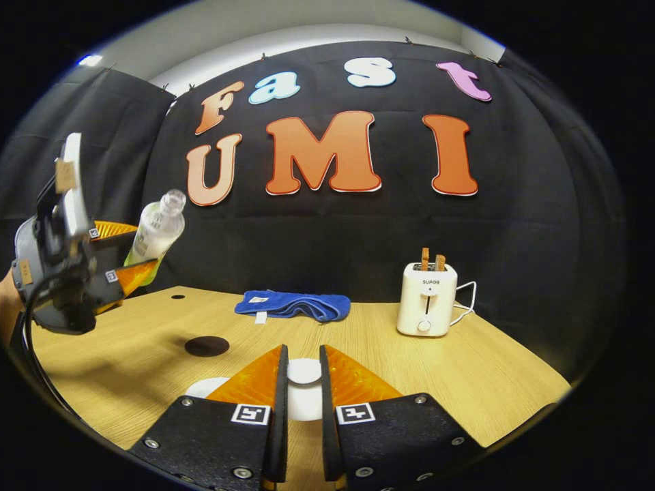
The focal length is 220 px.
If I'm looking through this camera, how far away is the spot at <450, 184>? ~52.1 cm.
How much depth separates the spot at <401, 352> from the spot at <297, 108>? ~28.6 cm.
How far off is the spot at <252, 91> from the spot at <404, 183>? ~78.8 cm.
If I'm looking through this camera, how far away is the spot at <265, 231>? ~68.7 cm.
